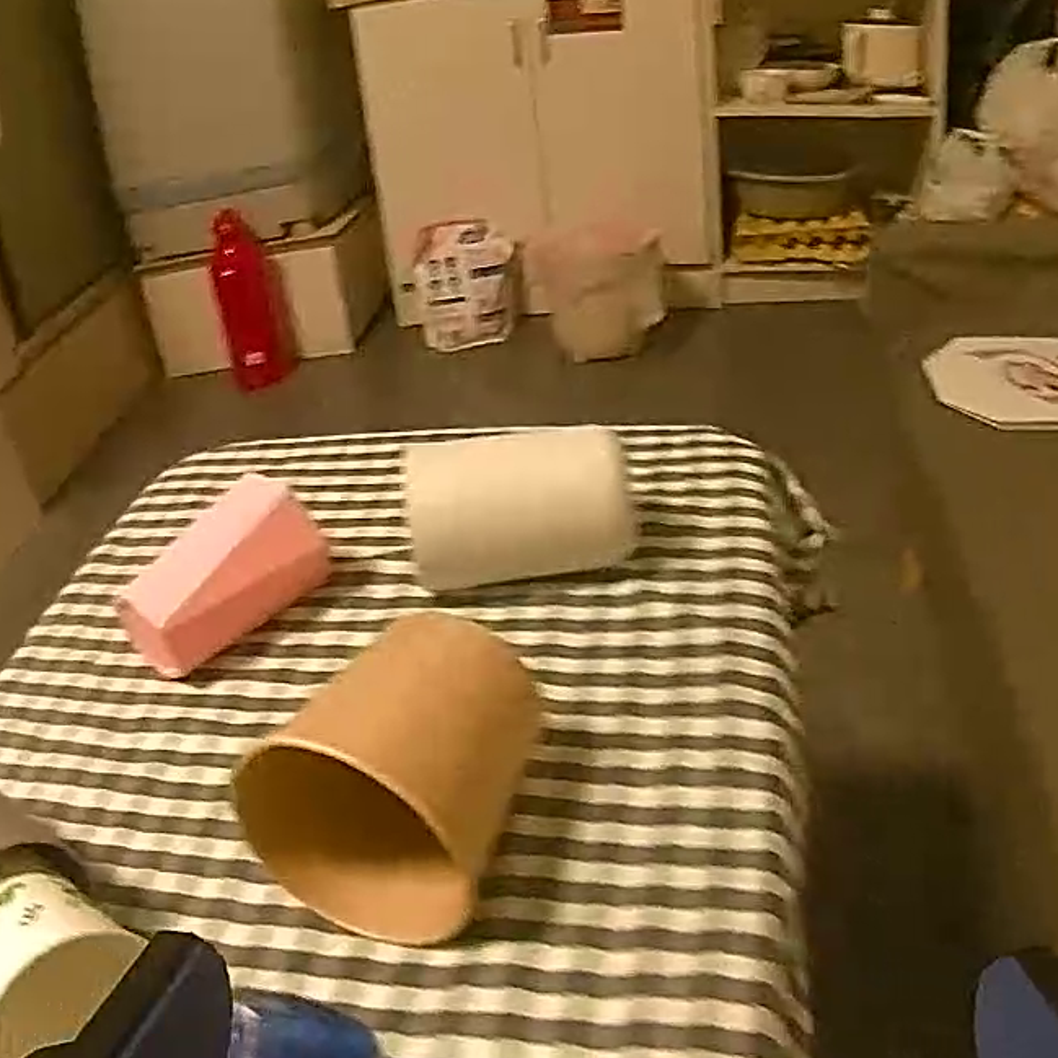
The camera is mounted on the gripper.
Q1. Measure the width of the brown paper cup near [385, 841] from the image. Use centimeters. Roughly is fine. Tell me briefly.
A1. Side to side, the width of the brown paper cup near [385, 841] is about 8 cm.

